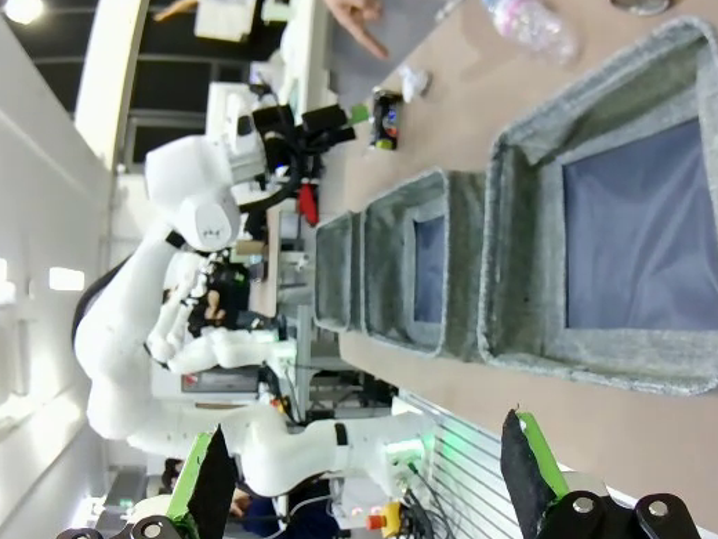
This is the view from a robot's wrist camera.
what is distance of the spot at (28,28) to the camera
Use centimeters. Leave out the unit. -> 418.1
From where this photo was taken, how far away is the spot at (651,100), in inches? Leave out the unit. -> 13.0
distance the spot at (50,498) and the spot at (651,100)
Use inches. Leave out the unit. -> 168.4
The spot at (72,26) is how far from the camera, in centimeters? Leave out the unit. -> 449.2
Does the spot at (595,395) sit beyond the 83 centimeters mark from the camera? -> no
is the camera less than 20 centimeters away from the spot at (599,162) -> no
